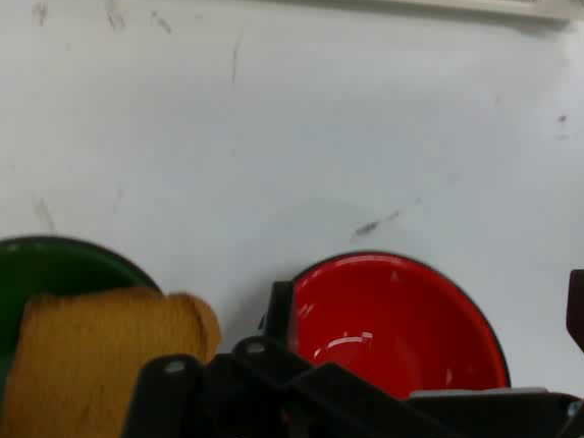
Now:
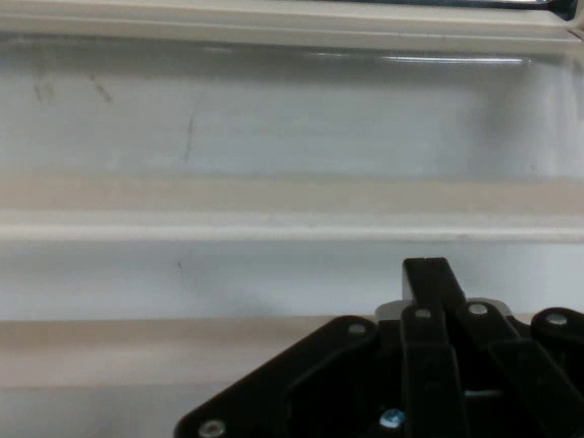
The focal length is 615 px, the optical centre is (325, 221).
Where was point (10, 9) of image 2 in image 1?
out of view
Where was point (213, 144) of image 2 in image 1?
[254, 76]
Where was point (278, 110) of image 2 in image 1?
[304, 54]
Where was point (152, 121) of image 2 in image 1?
[205, 57]
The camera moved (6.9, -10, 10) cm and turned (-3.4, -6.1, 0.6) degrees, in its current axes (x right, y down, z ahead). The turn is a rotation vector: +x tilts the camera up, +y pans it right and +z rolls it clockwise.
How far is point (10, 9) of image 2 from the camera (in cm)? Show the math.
In image 1: out of view, so can't triangulate
Depth ≈ 38.7 cm
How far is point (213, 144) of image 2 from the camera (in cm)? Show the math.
In image 1: (254, 76)
Lens distortion: small
Corrected for the turn = (254, 76) rotated by (3.4, 6.1, -0.6) degrees = (317, 38)
Shift in y = 38 − 144 = -106 px
Pixels from centre = 38 − 221 = -183 px
Depth = (focal length × move down − pixels from centre × move ahead) / shift = (615 × (-10) − (-183) × 10) / (-106) = (-6150 − (-1830)) / (-106) = -4320 / (-106) = 40.8 cm
